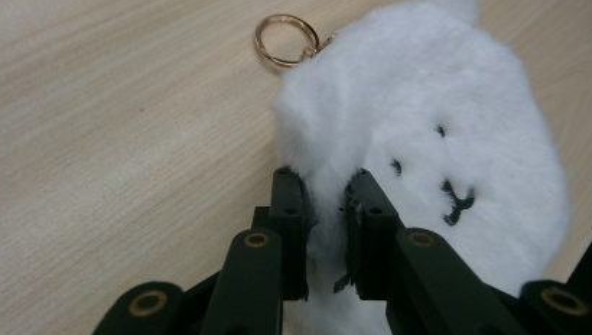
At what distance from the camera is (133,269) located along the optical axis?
10.6 centimetres

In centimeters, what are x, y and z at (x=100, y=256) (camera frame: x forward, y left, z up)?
(10.5, 6.6, -3.0)

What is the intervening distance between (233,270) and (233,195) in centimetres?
6.2

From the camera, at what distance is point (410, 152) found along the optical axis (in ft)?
0.438

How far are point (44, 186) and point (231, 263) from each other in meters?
0.085

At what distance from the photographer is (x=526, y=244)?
4.73 inches

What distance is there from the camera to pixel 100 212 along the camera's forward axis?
0.108 metres

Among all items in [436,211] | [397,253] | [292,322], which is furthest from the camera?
[436,211]

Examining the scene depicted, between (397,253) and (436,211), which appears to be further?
(436,211)

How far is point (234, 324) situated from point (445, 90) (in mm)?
136

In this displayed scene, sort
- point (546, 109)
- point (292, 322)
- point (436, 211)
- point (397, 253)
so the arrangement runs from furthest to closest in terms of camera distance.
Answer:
point (546, 109)
point (436, 211)
point (292, 322)
point (397, 253)

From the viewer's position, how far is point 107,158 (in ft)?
0.370

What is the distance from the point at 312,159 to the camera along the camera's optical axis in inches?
4.04

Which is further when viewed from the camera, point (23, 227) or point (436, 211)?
point (436, 211)

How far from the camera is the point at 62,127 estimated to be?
0.365 feet

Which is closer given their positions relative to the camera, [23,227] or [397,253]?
[397,253]

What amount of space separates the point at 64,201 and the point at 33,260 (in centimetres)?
2.0

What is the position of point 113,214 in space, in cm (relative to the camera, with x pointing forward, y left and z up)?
(10.9, 6.4, -1.6)

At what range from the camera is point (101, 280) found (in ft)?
0.338

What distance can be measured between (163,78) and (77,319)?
9.0 cm

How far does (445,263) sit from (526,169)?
10.2 centimetres

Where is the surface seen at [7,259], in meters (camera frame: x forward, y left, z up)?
(0.098, 0.091, -0.029)

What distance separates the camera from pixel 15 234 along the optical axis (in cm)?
10.0
